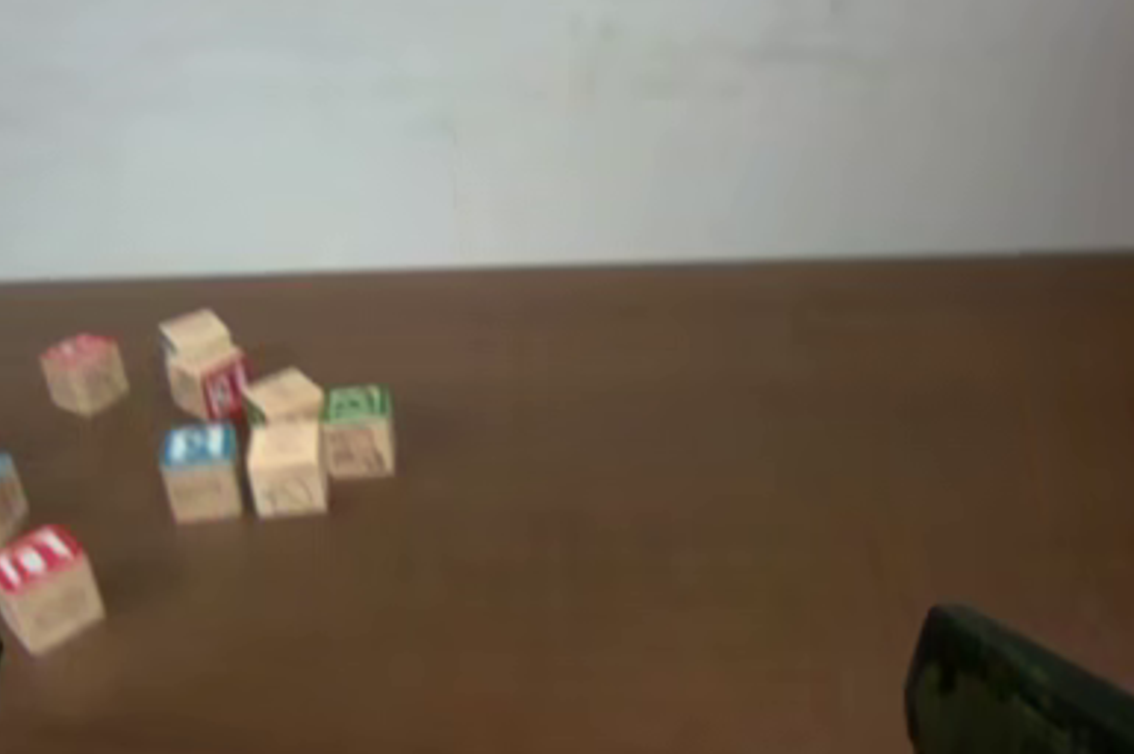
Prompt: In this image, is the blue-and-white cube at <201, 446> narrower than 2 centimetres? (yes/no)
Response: no

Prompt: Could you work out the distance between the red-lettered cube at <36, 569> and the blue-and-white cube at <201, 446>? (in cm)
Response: 8.8 centimetres

